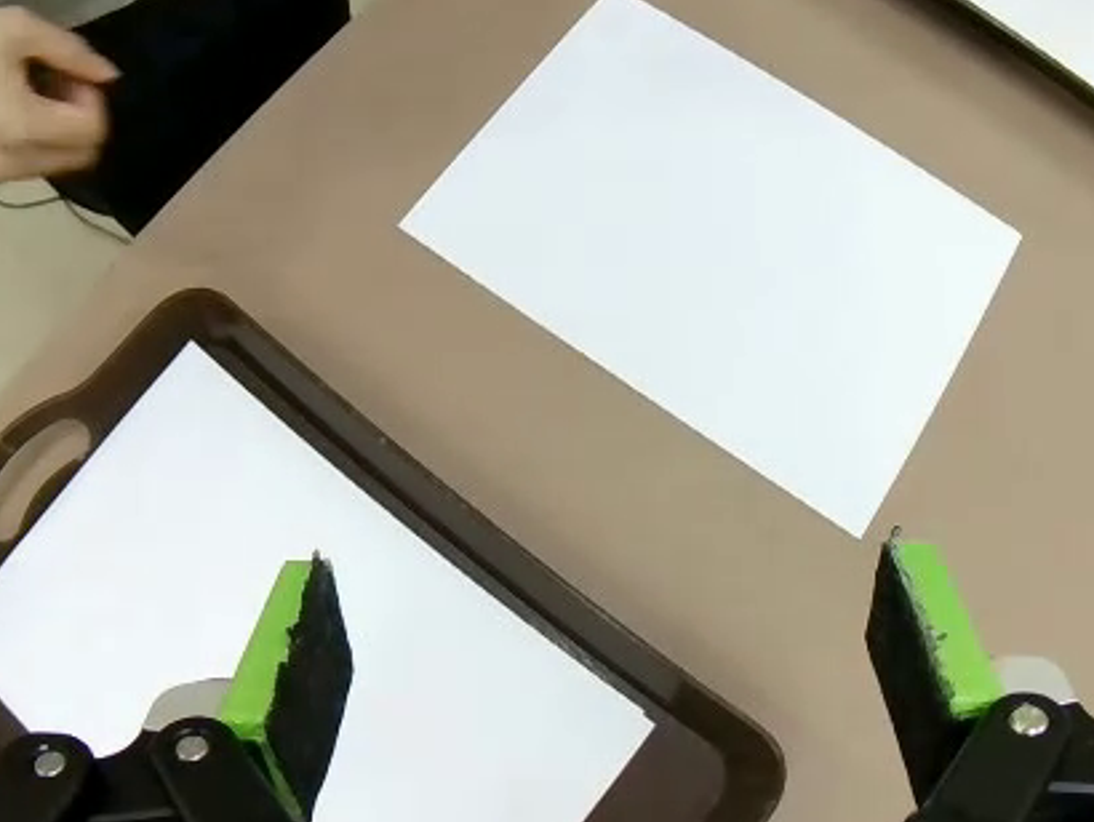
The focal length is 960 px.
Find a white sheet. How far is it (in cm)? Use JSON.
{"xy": [695, 225], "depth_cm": 53.3}
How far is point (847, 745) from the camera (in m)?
0.44
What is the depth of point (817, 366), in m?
0.51
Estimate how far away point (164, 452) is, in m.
0.47
